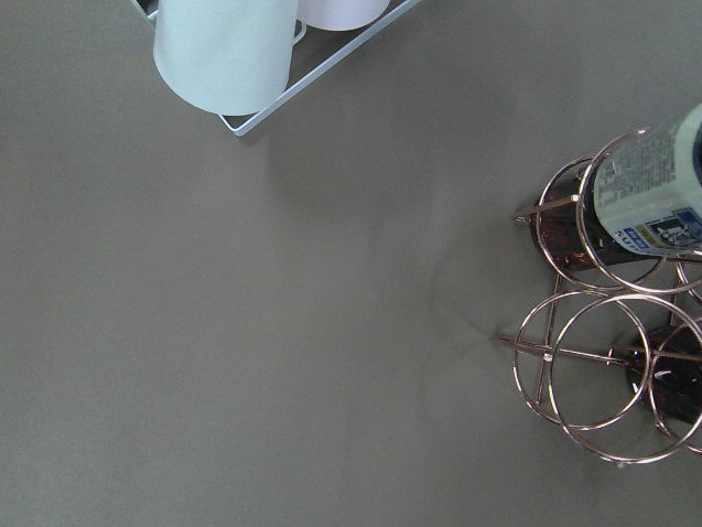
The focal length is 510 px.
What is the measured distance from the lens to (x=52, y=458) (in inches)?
14.40

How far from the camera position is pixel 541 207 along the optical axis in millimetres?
341

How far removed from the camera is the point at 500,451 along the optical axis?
1.220 feet

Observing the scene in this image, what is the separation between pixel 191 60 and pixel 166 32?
0.72 inches

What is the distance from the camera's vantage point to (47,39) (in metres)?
0.374

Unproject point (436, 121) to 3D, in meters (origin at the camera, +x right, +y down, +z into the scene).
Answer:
(0.063, -0.104, 0.376)

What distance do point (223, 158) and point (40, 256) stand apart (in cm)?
15.0

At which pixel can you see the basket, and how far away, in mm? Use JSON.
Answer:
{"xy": [600, 375], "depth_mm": 374}

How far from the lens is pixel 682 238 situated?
0.214m

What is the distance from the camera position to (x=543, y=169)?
37.7 cm

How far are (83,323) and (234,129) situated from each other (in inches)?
6.99

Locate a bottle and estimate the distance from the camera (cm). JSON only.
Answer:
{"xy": [649, 186], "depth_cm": 21.4}

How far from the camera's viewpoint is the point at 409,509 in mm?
369

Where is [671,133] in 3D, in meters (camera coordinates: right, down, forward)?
(0.126, -0.051, 0.201)

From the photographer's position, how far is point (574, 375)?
1.228 feet

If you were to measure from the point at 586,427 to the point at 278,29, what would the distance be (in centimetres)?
33.1
